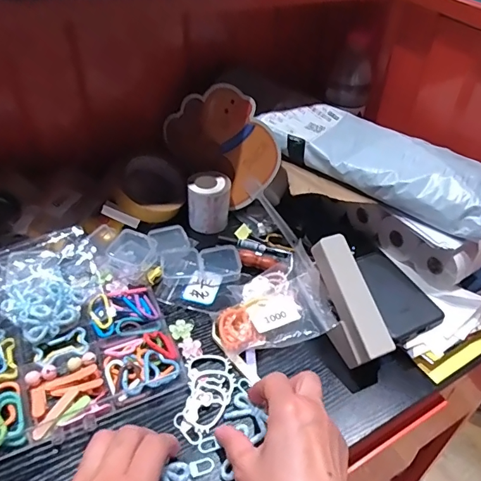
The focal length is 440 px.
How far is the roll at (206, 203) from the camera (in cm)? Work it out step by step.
Edge pixels: (209, 171), (209, 234)
Physical size ≈ 8.4 cm
Size in pixels = 234 − 171 = 63 px
Distance = focal length × physical size / size in pixels = 440 × 8.4 / 63 = 58.7 cm
